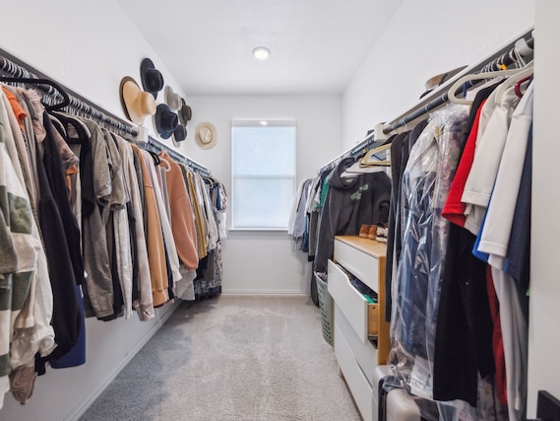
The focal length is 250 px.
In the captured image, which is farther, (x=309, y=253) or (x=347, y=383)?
(x=309, y=253)

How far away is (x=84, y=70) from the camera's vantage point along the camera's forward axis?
1.34 meters

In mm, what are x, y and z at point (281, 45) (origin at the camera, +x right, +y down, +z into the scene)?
(10, -1420, 2157)

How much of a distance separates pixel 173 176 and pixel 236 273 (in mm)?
1972

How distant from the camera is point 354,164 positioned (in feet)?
6.60

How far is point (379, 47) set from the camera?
6.94ft

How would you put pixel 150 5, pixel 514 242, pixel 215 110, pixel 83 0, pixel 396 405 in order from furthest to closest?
pixel 215 110, pixel 150 5, pixel 83 0, pixel 396 405, pixel 514 242

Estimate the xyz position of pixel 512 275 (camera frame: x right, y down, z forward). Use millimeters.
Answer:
(446, 125, 508)

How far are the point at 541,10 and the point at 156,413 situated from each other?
6.60 feet

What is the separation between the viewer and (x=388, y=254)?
3.20 feet

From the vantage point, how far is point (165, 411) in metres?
1.32

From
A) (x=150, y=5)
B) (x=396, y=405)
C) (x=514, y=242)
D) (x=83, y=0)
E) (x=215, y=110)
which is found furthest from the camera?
(x=215, y=110)

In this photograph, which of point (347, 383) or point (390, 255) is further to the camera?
point (347, 383)

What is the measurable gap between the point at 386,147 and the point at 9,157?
132 cm

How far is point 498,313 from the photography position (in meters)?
0.62

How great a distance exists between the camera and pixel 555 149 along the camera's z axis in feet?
1.44

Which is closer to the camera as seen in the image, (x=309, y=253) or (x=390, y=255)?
(x=390, y=255)

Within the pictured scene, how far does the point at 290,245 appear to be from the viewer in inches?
124

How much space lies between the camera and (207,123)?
3.05 meters

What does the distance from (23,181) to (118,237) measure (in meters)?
0.37

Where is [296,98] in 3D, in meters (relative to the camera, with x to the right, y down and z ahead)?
(0.20, -1.39, 3.11)

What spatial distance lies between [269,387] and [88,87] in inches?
81.9

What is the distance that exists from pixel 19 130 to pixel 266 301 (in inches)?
108
